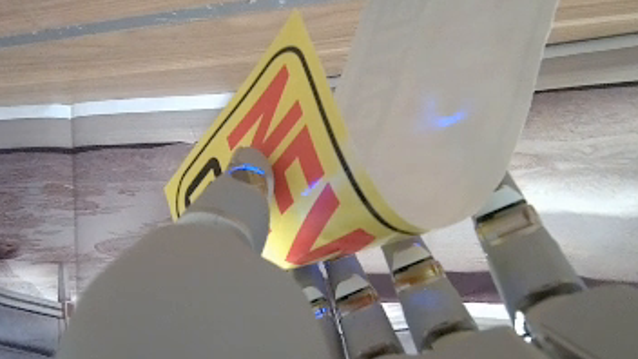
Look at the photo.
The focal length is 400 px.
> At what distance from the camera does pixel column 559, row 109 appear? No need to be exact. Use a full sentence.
In camera coordinates, pixel column 559, row 109 has a depth of 422 mm.
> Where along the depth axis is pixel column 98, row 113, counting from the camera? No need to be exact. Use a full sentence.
The range from the camera to pixel column 98, row 113 is 528 mm.
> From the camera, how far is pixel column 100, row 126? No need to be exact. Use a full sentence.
The distance from the camera to pixel column 100, row 126 is 528 mm.
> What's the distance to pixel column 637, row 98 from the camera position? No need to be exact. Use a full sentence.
Pixel column 637, row 98 lies at roughly 416 mm from the camera.
